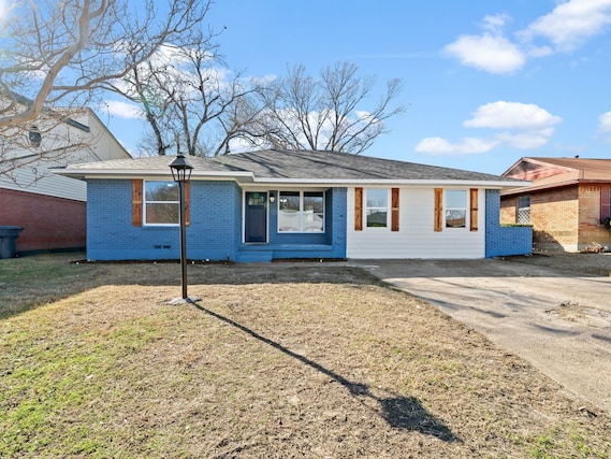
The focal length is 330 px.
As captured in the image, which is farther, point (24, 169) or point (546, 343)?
point (24, 169)

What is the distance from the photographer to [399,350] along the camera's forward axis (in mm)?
3290

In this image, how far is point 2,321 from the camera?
389 cm

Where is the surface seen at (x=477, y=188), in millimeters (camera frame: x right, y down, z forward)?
(5819, -1389, 11321)

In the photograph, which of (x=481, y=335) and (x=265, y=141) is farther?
(x=265, y=141)

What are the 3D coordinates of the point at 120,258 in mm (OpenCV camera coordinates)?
(-5671, 886, 9903)

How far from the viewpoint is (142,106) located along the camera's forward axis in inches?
784

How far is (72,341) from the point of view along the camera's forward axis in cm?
337

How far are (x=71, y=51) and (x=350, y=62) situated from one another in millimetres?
23918

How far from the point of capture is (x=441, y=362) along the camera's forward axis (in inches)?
120

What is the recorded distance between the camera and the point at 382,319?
4.26m

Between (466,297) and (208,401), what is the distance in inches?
192

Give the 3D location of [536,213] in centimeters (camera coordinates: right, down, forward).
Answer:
(1076, -76, 1565)

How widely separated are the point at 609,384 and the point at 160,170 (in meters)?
9.96

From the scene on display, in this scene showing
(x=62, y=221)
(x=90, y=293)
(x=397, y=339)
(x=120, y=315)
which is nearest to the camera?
(x=397, y=339)

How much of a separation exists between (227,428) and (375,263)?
27.6 ft

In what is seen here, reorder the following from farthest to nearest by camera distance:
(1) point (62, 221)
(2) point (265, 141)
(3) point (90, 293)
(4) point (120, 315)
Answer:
1. (2) point (265, 141)
2. (1) point (62, 221)
3. (3) point (90, 293)
4. (4) point (120, 315)

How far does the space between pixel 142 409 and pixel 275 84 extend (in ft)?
83.5

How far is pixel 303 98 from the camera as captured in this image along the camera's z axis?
26.2 metres

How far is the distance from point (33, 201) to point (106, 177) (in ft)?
19.8

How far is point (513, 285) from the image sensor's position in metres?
6.90

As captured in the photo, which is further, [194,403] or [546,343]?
[546,343]

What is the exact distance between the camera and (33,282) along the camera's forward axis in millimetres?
6549
